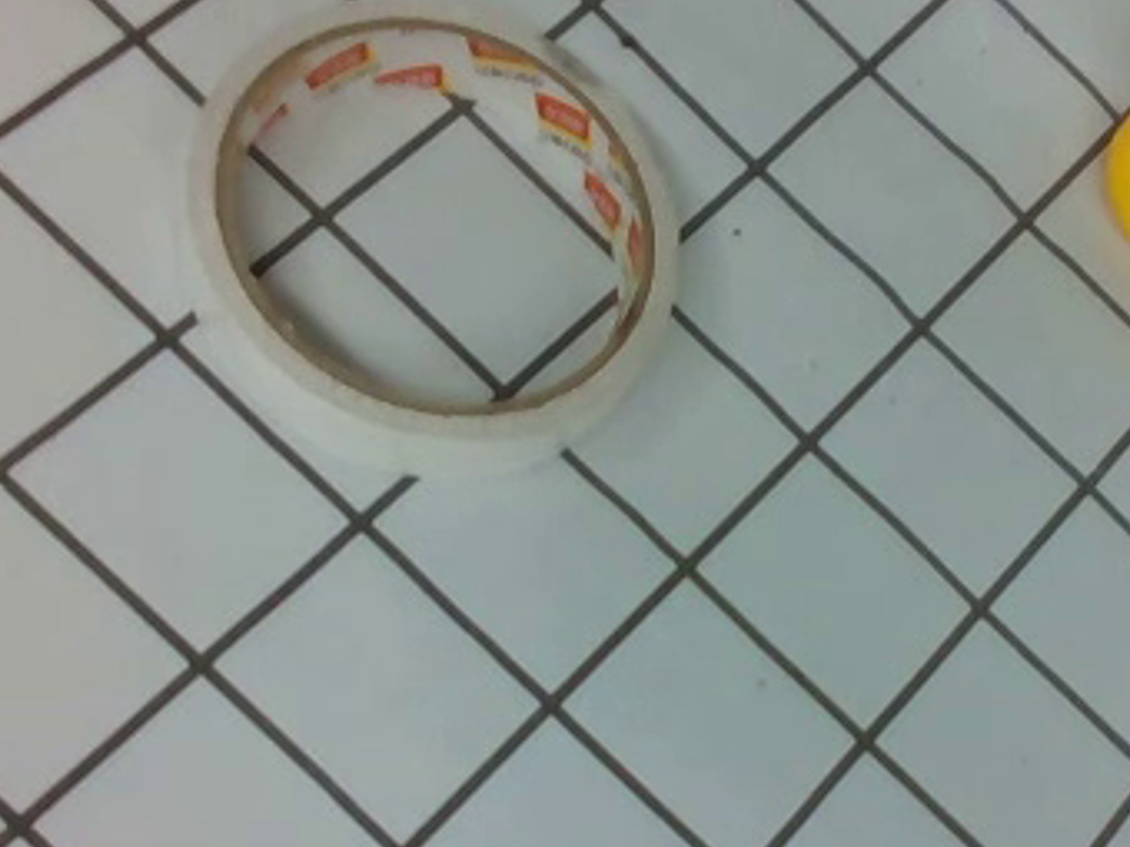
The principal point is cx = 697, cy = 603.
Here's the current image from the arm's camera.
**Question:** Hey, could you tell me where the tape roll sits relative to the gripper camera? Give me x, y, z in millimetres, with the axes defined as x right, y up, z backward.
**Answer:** (-60, 106, -384)

